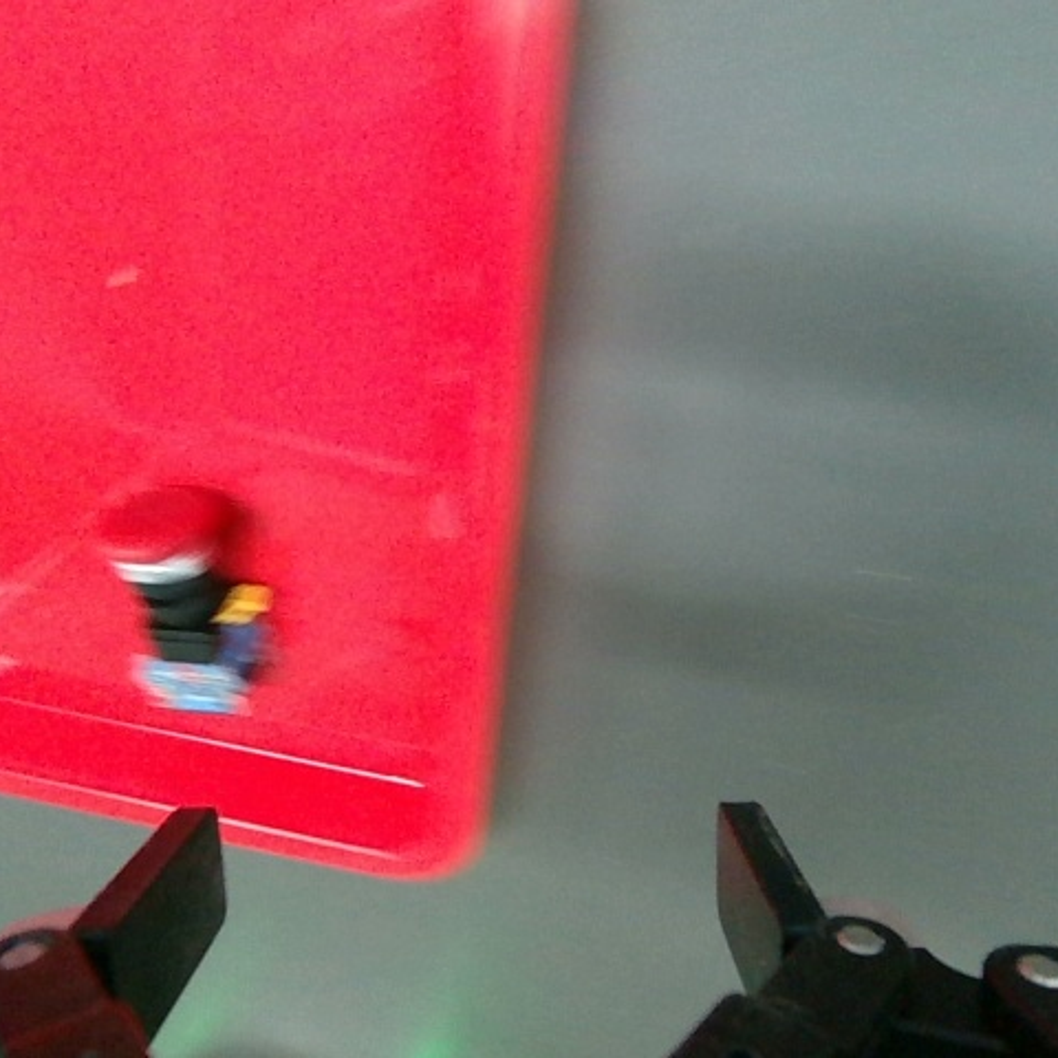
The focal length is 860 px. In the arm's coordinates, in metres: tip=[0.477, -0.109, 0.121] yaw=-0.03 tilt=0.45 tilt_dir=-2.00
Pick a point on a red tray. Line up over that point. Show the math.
Red tray: pixel (139, 241)
Where the gripper would land: (562, 552)
Error right in the picture ≈ -0.121 m
Error up in the picture ≈ 0.094 m
Picture right, in the arm's axes = (cos(yaw), sin(yaw)) = (cos(-0.03), sin(-0.03)) = (1.000, -0.030)
Picture up, in the arm's axes = (-sin(yaw), cos(yaw)) = (0.030, 1.000)
Move = error right × picture right + error up × picture up = -0.121 × (1.000, -0.030) + 0.094 × (0.030, 1.000) = (-0.118, 0.098) m
New position = tip + move = (0.477, -0.109) + (-0.118, 0.098) = (0.359, -0.011) m
Length of the move = √((-0.118)² + 0.098²) = 0.153 m
Lined up before the move (within 0.02 m)? 0.153 ≥ 0.02, so no
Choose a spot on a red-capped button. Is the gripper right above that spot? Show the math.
Red-capped button: pixel (164, 523)
Where the gripper would land: (562, 552)
Error right in the picture ≈ -0.126 m
Error up in the picture ≈ 0.009 m
Picture right, in the arm's axes = (cos(yaw), sin(yaw)) = (cos(-0.03), sin(-0.03)) = (1.000, -0.030)
Picture up, in the arm's axes = (-sin(yaw), cos(yaw)) = (0.030, 1.000)
Move = error right × picture right + error up × picture up = -0.126 × (1.000, -0.030) + 0.009 × (0.030, 1.000) = (-0.126, 0.013) m
New position = tip + move = (0.477, -0.109) + (-0.126, 0.013) = (0.351, -0.096) m
Length of the move = √((-0.126)² + 0.013²) = 0.127 m
Lined up (within 0.02 m)? 0.127 ≥ 0.02, so no
